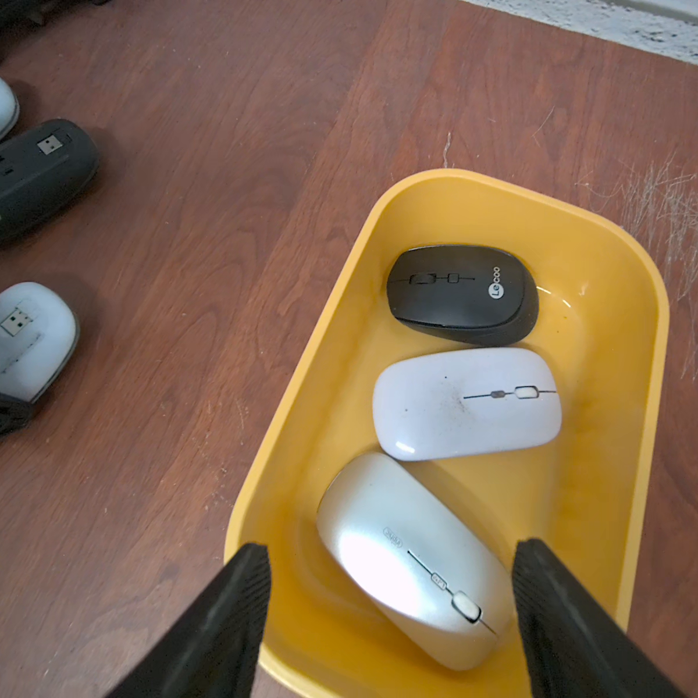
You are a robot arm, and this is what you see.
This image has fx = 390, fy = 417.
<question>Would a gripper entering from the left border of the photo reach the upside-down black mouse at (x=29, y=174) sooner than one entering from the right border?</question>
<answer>Yes</answer>
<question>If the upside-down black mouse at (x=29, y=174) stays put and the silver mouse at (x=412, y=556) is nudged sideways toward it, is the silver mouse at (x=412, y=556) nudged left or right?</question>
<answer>Left</answer>
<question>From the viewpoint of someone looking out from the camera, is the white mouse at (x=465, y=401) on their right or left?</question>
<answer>Right</answer>
